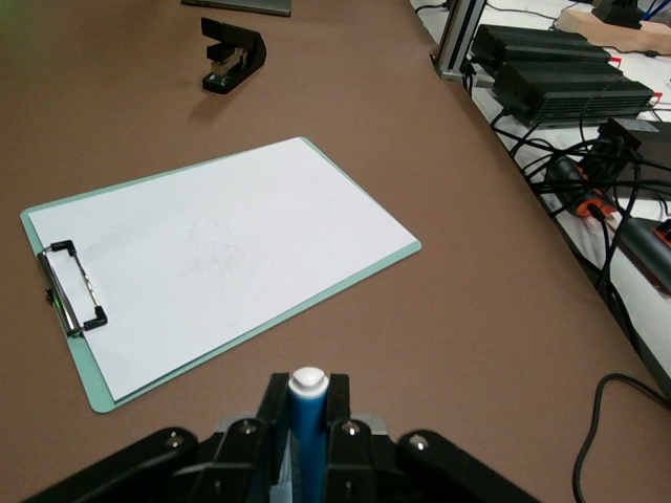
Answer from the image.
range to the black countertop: not found
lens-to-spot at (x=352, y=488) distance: 0.088 meters
